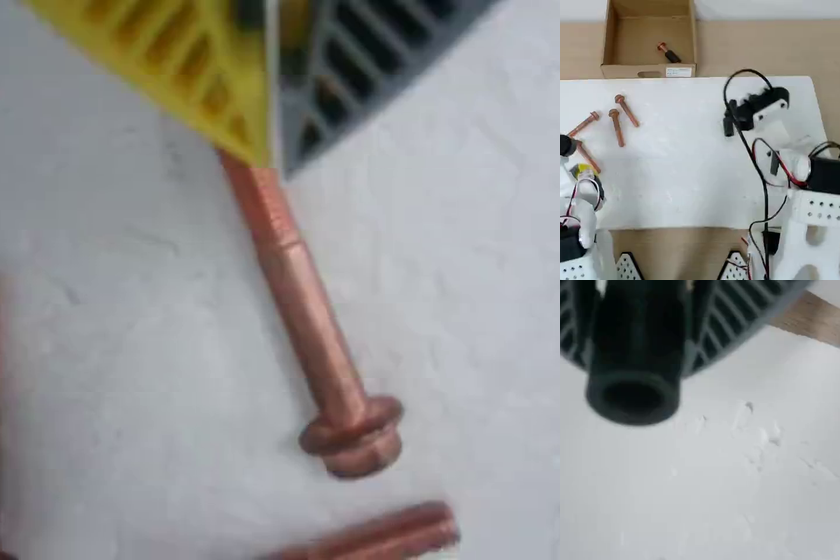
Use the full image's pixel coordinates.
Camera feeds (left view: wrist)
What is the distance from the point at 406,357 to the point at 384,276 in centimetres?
2.4

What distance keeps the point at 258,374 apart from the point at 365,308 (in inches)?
1.40

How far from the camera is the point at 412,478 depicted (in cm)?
15.7

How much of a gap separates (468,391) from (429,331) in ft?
0.069

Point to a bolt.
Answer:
(300, 308)

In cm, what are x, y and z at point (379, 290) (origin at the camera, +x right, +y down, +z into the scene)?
(2.8, 0.3, 15.0)

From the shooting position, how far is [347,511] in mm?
157

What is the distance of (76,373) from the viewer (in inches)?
5.87

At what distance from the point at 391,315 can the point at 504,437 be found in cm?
4.9

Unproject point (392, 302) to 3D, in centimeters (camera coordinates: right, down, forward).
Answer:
(3.2, 0.6, 15.1)

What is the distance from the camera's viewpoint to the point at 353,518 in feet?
0.515

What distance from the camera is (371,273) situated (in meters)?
0.149

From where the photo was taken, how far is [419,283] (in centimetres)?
15.0

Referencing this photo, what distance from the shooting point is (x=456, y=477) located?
0.158m

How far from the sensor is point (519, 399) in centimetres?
15.6
